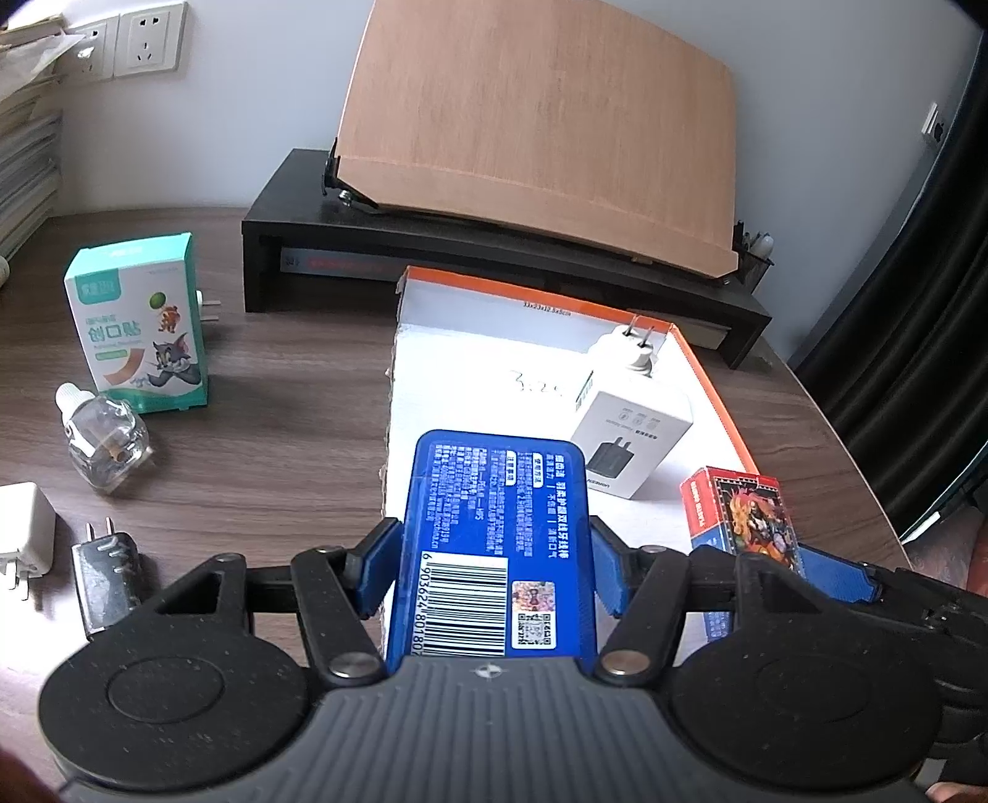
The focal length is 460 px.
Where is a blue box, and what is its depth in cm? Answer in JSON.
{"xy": [495, 575], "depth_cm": 12.2}
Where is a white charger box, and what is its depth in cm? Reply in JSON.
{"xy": [629, 422], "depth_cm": 23.6}
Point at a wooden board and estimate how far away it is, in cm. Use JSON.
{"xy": [571, 118], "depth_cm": 33.2}
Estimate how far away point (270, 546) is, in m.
0.20
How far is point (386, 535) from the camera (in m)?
0.12
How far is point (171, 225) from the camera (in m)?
0.37
